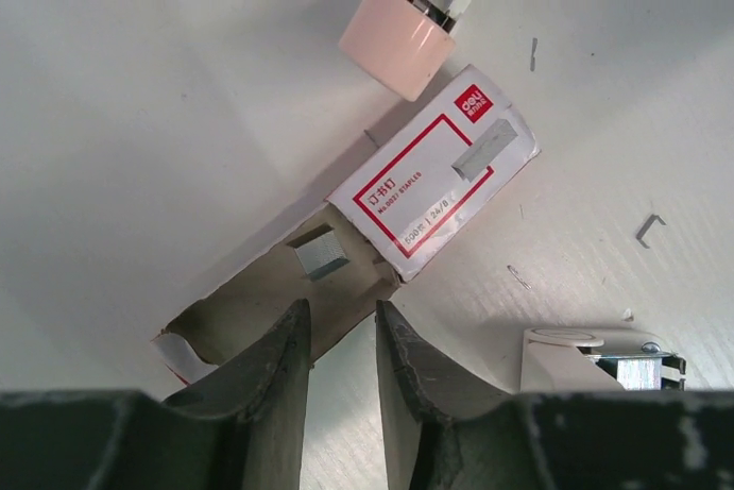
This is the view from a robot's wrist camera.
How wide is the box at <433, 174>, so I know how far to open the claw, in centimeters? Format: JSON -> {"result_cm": 4}
